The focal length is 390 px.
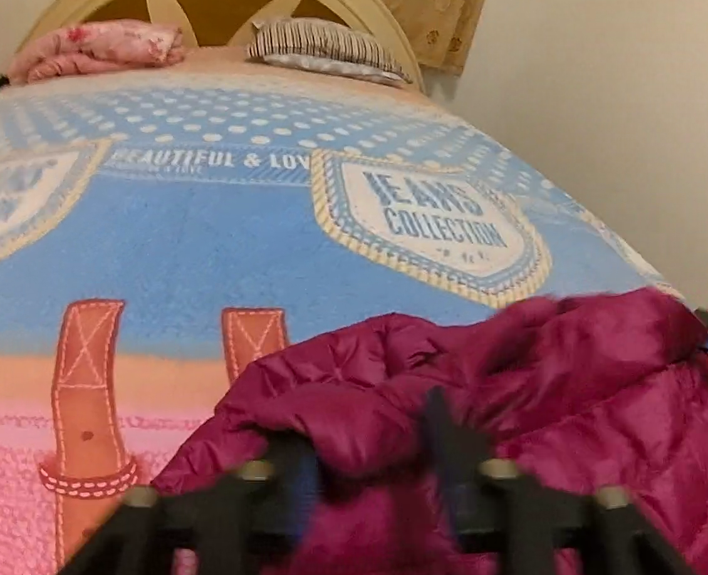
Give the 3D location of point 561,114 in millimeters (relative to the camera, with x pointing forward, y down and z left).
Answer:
(1522, -845, -981)

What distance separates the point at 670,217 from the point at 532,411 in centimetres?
149.8

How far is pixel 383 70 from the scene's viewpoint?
1.27m

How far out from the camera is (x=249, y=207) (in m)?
0.38

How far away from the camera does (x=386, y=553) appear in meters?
0.13

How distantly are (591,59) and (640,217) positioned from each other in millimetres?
774

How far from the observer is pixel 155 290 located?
25.8cm

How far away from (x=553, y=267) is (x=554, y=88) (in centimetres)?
158.3

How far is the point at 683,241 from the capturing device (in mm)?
1063

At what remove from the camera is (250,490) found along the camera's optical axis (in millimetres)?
69

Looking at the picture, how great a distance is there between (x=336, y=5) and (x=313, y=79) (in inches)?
22.33

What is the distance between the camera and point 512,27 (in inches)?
61.00

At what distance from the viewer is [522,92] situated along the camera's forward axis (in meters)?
1.70

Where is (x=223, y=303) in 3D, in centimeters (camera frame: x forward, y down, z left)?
(26.8, 1.1, 9.5)

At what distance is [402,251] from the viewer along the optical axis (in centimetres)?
39.1

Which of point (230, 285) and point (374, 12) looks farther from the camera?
point (374, 12)

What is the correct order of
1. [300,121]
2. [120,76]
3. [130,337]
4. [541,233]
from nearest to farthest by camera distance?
[130,337], [541,233], [300,121], [120,76]

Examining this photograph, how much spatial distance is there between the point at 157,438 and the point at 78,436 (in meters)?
0.05

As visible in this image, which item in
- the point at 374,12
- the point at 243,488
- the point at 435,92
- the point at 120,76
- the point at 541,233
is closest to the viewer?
the point at 243,488

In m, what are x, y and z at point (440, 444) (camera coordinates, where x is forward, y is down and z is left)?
(0.086, 0.038, -0.021)

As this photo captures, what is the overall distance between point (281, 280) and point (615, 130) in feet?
5.45

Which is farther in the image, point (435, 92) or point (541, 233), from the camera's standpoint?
point (435, 92)

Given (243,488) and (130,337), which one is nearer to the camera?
(243,488)
